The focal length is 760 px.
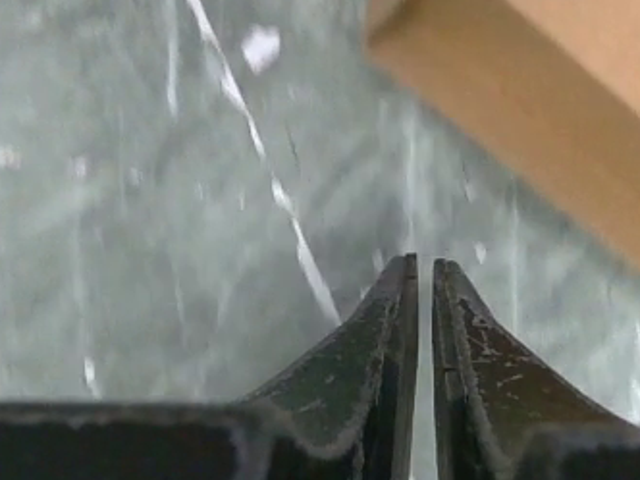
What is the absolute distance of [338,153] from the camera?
168mm

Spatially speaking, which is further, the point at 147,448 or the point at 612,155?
the point at 612,155

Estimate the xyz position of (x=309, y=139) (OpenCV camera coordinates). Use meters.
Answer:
(-0.002, -0.022, 0.165)

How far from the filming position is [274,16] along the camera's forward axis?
0.160 m

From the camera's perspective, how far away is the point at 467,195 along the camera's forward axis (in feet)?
0.589

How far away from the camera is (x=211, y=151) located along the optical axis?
6.25 inches

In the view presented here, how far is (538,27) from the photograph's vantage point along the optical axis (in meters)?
0.144

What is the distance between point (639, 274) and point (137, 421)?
19.0 cm

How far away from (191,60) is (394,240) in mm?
59

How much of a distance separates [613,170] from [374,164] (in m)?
0.062

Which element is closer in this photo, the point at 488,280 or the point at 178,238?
the point at 178,238

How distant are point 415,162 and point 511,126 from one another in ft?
0.079

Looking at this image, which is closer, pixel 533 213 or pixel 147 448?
pixel 147 448

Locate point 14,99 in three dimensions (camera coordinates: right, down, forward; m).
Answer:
(-0.056, -0.026, 0.146)

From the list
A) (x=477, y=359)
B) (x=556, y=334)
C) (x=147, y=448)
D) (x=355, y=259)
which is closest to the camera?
(x=147, y=448)

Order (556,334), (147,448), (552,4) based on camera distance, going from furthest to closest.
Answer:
(556,334) > (552,4) > (147,448)

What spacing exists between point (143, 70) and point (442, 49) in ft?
0.207

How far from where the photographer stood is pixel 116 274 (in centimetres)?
15.5

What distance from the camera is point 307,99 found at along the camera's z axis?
0.164 metres

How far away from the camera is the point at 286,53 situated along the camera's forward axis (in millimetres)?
162

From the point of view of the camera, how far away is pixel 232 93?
0.159 meters

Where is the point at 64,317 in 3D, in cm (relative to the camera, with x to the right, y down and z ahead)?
(-4.8, 1.4, 15.3)
